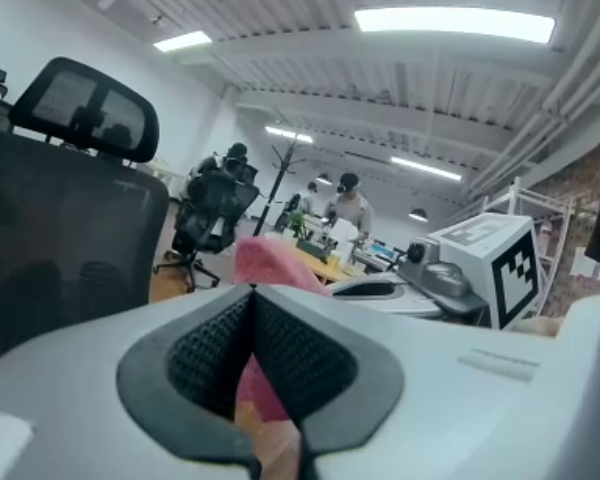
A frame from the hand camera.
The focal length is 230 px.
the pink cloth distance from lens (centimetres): 18.1
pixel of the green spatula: not in the image
